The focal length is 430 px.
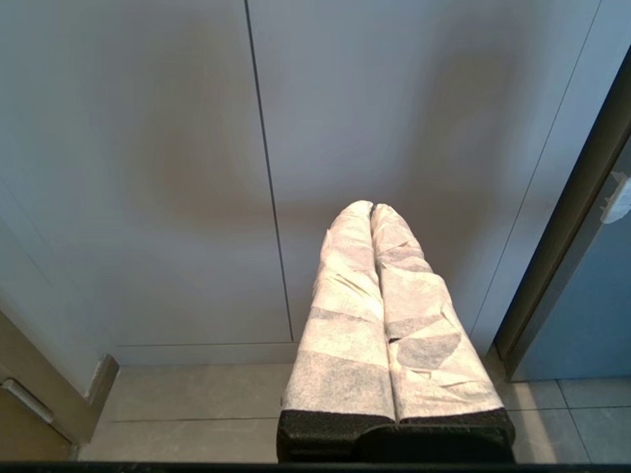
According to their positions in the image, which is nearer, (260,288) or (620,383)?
(260,288)

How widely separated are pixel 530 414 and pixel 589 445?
14.3cm

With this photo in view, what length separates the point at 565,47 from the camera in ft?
1.96

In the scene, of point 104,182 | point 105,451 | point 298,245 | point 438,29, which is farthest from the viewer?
point 105,451

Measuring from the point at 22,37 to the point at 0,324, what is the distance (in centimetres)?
46.7

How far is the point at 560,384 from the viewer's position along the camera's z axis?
111.9cm

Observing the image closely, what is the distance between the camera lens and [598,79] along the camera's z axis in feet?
2.08

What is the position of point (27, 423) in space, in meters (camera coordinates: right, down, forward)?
(-0.541, 0.352, 0.832)

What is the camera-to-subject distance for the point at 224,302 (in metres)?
0.97

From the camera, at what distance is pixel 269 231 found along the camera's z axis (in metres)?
0.83

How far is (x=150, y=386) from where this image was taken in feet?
3.68

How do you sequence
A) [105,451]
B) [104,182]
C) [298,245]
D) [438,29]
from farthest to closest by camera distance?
[105,451], [298,245], [104,182], [438,29]

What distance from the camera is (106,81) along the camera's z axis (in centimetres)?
61.6

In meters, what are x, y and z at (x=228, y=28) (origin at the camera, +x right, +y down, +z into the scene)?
(-0.115, -0.271, 0.573)

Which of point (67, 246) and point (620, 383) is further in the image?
point (620, 383)

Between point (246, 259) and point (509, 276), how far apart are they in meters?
0.57

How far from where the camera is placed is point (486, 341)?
1.12m

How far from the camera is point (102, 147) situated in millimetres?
689

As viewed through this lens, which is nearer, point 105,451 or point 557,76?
point 557,76

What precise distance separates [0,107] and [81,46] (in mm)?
163

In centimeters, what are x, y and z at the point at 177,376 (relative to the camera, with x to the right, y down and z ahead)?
(-36.3, 36.4, 114.0)

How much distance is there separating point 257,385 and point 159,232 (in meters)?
0.52

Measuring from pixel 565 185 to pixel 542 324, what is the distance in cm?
31.4
